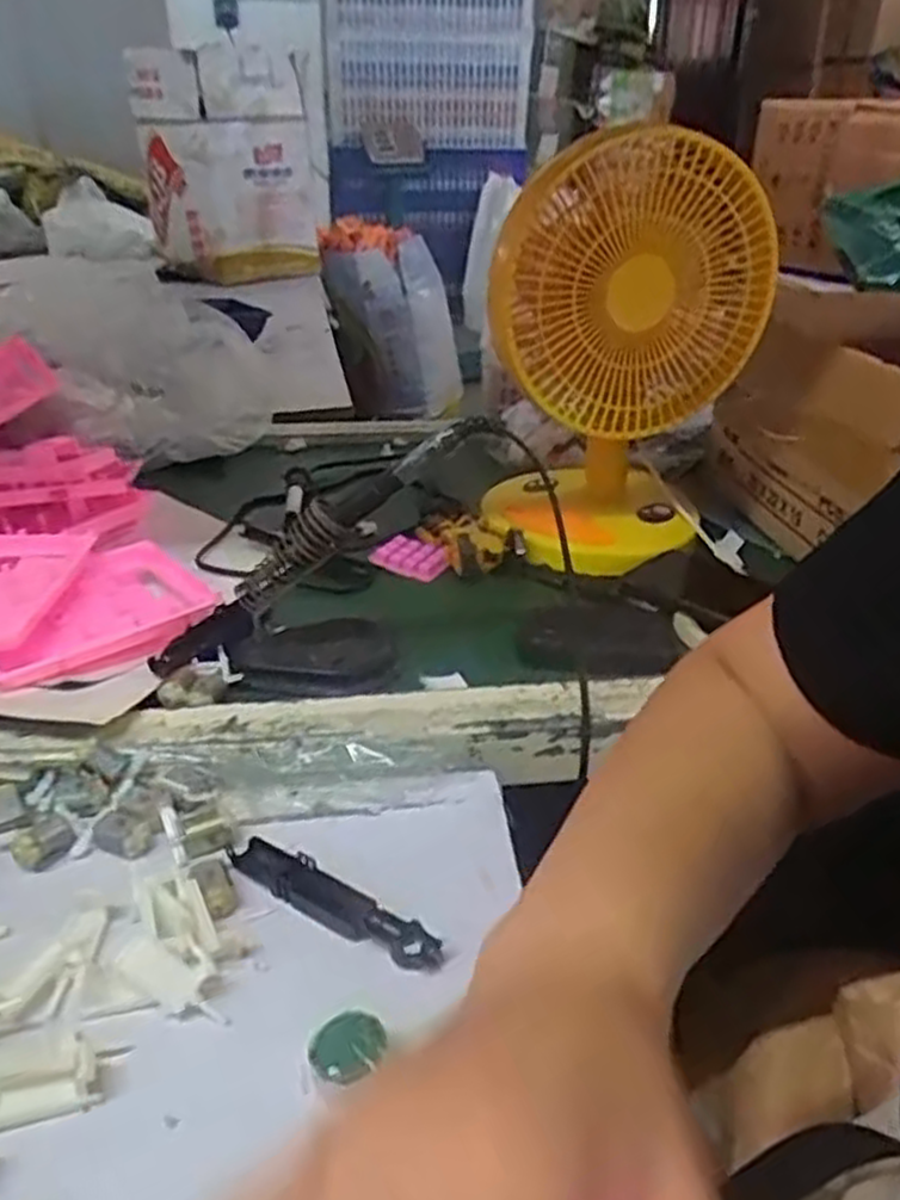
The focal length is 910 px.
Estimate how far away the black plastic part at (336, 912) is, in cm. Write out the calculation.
Edges: (242, 849), (442, 967)
Actual size ≈ 11.2 cm
Size in the image = √((442 - 242)² + (967 - 849)²) = 232 px
Depth = focal length · actual size / size in the image = 910 · 11.2 / 232 = 43.9 cm
